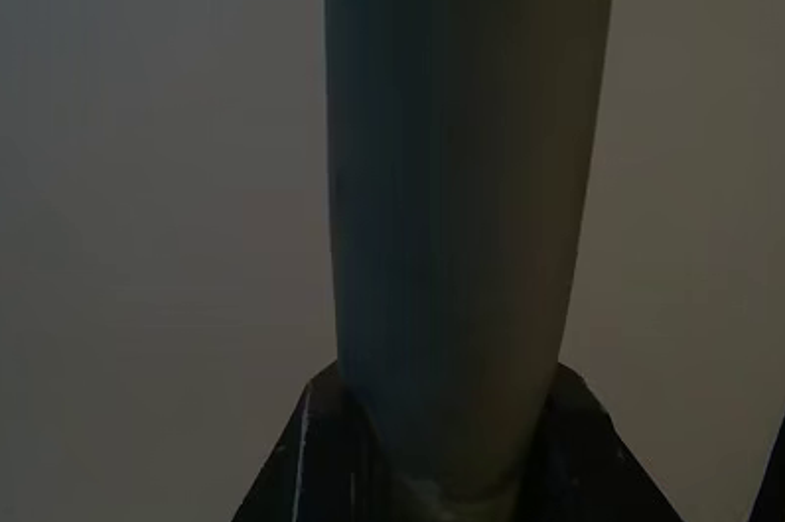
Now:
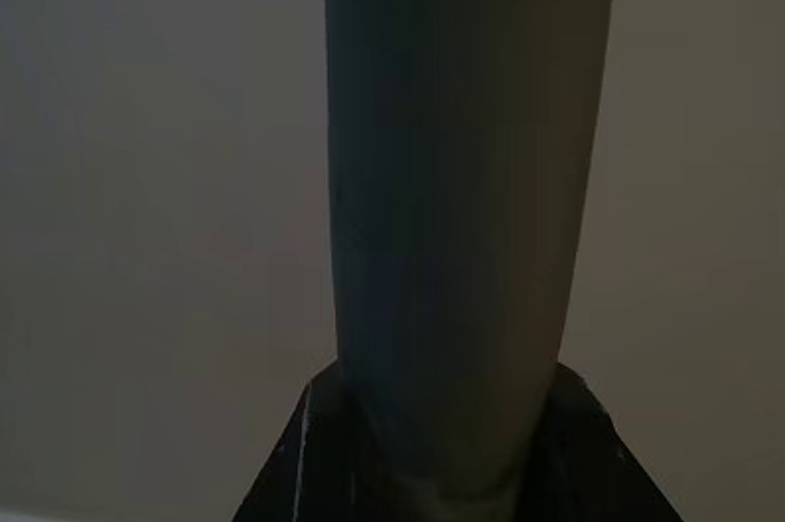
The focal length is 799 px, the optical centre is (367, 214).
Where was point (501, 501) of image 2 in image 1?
on the gripper
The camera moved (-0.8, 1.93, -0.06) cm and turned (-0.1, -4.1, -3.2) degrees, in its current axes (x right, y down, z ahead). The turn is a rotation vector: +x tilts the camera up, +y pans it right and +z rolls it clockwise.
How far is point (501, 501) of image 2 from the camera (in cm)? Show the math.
Same point in image 1: it moves with the camera, so can't triangulate
Estimated depth ~ 8.1 cm
